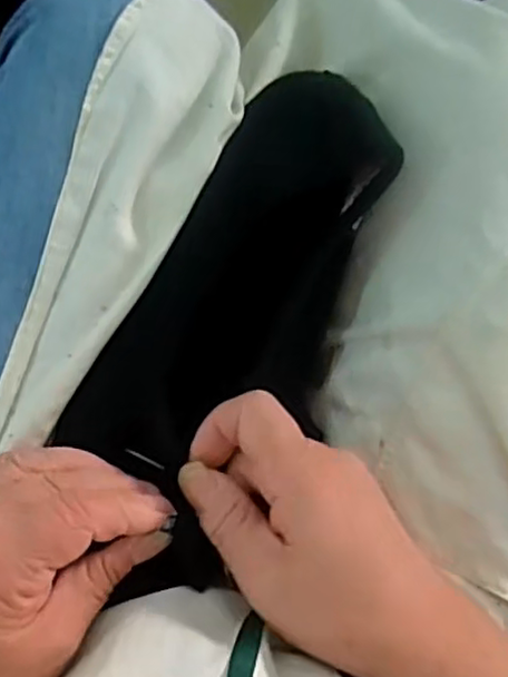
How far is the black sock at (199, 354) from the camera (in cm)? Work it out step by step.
Opposite edges: (392, 134), (111, 604)
Physical size ≈ 25.4 cm
Size in the image = √((392 - 111)² + (604 - 134)²) = 548 px
Focal length ≈ 750 px
Depth = focal length · physical size / size in the image = 750 · 25.4 / 548 = 34.8 cm
